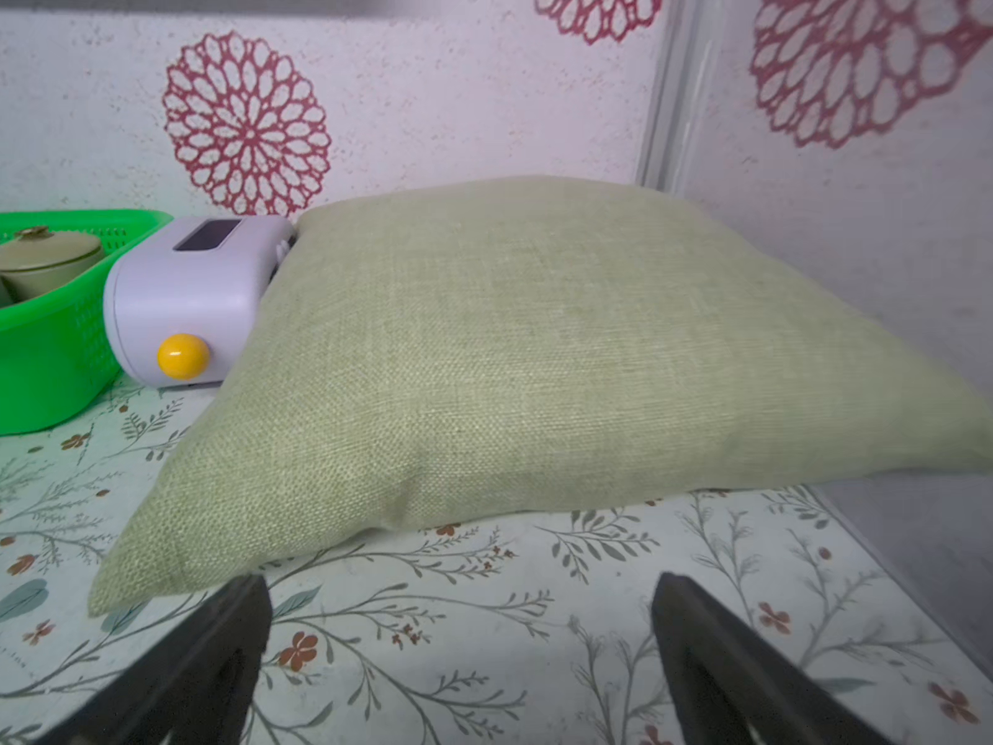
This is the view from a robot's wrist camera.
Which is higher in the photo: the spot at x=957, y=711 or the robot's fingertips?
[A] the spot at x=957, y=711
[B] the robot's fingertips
B
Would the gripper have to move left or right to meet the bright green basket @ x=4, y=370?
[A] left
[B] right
A
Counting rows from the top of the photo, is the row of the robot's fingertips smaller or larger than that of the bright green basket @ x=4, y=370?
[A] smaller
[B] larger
B
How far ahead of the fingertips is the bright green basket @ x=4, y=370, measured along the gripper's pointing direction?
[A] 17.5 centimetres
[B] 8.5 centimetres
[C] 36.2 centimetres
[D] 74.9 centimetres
A
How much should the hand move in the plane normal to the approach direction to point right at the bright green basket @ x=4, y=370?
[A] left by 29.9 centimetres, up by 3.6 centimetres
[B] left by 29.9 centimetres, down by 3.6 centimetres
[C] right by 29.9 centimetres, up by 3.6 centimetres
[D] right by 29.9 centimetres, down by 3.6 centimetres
B
